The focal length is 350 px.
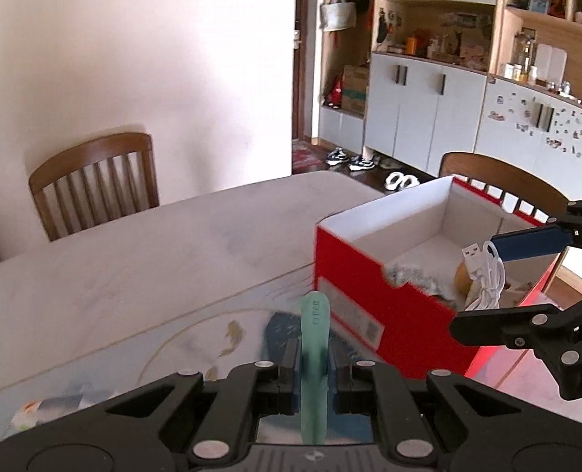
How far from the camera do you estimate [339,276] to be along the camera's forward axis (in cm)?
36.0

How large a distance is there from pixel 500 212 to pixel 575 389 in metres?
0.427

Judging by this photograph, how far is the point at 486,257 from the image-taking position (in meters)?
0.187

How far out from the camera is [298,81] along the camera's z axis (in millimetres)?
3143

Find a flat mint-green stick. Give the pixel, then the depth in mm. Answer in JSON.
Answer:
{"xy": [315, 326], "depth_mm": 161}

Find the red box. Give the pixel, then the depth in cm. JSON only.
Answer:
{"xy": [354, 280], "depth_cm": 34.2}

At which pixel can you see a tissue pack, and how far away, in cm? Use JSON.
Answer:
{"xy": [39, 412], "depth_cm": 22.0}

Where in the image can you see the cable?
[489, 276]

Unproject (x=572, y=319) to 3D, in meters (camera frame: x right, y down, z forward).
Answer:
(0.106, 0.030, 0.096)

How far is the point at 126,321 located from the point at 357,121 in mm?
2723

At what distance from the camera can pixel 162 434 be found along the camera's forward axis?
0.201ft

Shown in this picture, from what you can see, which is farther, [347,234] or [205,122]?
[205,122]

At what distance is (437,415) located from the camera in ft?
0.251

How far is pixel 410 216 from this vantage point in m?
0.474

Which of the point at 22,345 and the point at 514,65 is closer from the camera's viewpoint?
the point at 22,345

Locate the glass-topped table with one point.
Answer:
(132, 257)

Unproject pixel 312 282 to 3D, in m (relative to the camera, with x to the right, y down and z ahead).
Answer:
(0.028, 0.061, 0.454)

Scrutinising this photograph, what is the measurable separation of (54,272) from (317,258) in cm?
42.0

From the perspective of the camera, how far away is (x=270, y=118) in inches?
54.50

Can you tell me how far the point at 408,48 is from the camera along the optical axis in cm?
225.4

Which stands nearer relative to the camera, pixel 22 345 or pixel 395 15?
pixel 22 345

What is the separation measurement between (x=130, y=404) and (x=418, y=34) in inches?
113.62
